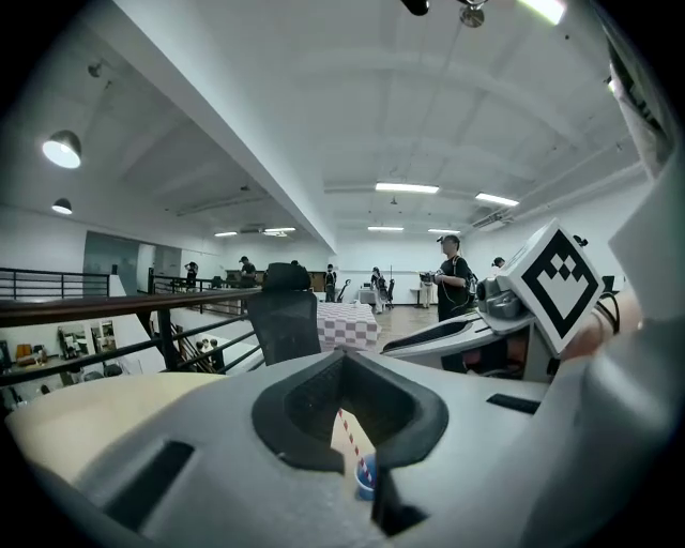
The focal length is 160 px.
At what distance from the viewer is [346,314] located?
1629 mm

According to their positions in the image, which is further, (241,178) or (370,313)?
(241,178)

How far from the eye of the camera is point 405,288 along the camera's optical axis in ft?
17.84

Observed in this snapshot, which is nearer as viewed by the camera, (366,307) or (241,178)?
(366,307)

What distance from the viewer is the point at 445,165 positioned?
2.85 metres

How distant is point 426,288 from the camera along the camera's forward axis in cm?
537.6

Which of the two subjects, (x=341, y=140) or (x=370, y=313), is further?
(x=341, y=140)

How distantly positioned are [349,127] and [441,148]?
1.84 metres

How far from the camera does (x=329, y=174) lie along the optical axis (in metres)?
3.57

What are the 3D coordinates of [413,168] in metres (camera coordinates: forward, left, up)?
(3.139, -1.613, 2.378)

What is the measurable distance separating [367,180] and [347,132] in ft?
4.94

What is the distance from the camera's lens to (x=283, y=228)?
17.997 ft

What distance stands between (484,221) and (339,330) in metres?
5.59

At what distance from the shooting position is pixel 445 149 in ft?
7.92

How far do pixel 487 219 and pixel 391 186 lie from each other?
12.227ft

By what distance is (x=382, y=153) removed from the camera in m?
2.81

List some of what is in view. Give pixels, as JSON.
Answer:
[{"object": "cup", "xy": [362, 478]}]

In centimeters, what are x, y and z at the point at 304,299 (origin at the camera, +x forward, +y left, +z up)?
(109.4, 26.7, -18.5)
